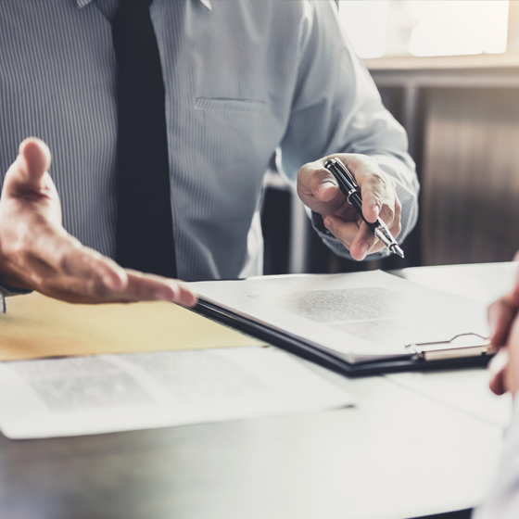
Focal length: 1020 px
### Measure the clipboard at 323,348 to the black pen at 357,203, straight line. Answer in meters. No need to be exact. Number only.
0.27

### What's the range from the camera to the black pen (meters)? No need to be exact. Number only.
1.03

### Any idea how far the document with text at 349,312 is from pixel 290,376 (meters)? No need to be exact. Number only.
0.16

### Now find how far the metal clip on clipboard at 451,348 is from pixel 301,355. Answer in meters. No need to be exact. Number only.
0.12

### Tell me how far into the scene the metal clip on clipboard at 451,348 sits, measured from the camera. Answer in meters. No need to be exact. Number only.
0.81

